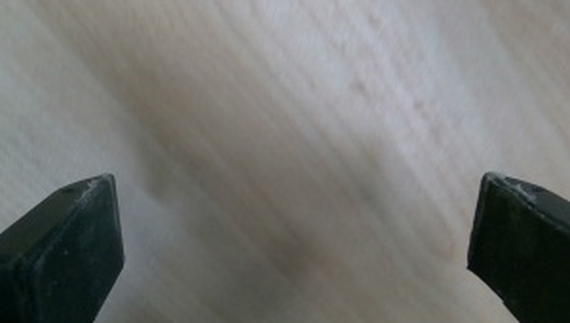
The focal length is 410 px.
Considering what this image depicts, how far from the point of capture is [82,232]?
75 millimetres

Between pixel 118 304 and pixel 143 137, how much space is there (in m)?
0.052

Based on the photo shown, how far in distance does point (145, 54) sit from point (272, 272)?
0.072 meters

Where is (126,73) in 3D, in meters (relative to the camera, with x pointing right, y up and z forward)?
(-0.041, 0.023, 0.106)

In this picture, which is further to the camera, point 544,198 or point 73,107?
point 73,107

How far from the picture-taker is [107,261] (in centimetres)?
8.6

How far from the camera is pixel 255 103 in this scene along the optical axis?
0.370ft

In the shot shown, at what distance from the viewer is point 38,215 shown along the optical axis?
2.80 inches

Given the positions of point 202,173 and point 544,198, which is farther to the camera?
point 202,173

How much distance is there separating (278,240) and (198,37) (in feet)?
0.201

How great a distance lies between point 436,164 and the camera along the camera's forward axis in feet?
0.408

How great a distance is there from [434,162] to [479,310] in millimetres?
56

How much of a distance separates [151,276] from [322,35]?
0.276 ft

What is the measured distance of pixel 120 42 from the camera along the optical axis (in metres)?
0.104

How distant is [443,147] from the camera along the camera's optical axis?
123 mm

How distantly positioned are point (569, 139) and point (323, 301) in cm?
9.0

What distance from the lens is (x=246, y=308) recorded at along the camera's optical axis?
0.127 metres

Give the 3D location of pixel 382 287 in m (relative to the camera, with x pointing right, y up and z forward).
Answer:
(0.031, -0.041, 0.131)

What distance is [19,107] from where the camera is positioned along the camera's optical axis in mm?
105

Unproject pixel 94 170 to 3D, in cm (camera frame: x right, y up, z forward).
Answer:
(-5.2, -0.2, 11.1)

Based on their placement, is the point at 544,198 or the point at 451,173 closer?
the point at 544,198
